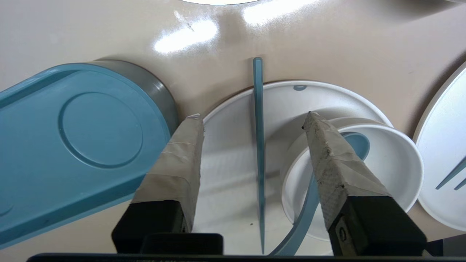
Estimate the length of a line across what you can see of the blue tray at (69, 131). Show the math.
Real span ≈ 12.3 cm
Edges: (46, 70), (100, 210)
Apparent span = √((100 − 46)² + (210 − 70)²) = 150 px
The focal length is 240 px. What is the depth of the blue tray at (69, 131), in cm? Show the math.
Distance from the camera = focal length × real span ÷ apparent span = 240 × 12.3 ÷ 150 = 19.7 cm
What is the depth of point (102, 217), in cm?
28.3
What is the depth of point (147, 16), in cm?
20.0
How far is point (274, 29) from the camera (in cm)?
20.7
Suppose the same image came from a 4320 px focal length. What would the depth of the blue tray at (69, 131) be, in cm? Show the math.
Distance from the camera = focal length × real span ÷ apparent span = 4320 × 12.3 ÷ 150 = 354.2 cm
